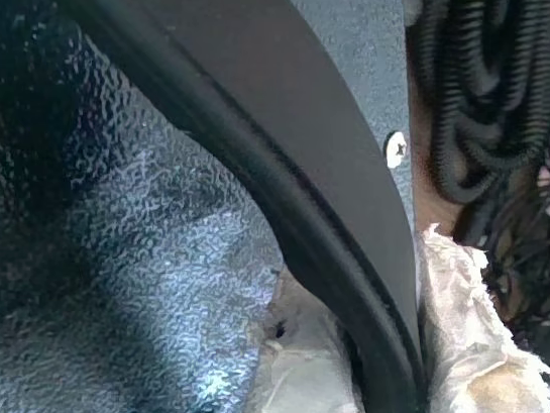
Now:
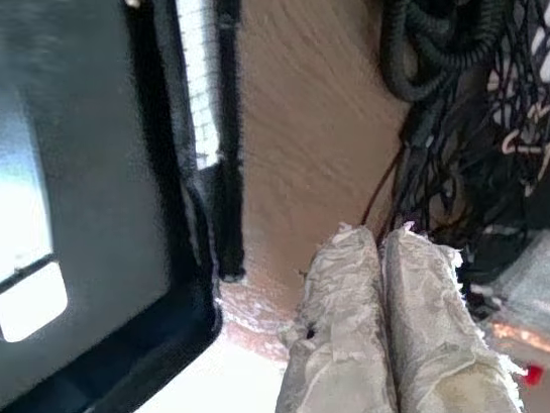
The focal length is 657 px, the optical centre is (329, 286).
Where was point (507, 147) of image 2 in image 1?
out of view
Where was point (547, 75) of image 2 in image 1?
out of view
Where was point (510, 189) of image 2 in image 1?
out of view
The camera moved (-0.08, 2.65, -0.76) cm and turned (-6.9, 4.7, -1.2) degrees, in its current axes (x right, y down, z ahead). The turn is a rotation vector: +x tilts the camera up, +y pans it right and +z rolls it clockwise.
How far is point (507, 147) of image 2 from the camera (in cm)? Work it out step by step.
Same point in image 1: out of view, so can't triangulate
Depth by eye ≈ 81.6 cm
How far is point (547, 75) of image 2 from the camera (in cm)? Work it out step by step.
Same point in image 1: out of view, so can't triangulate
Depth by eye ≈ 81.9 cm
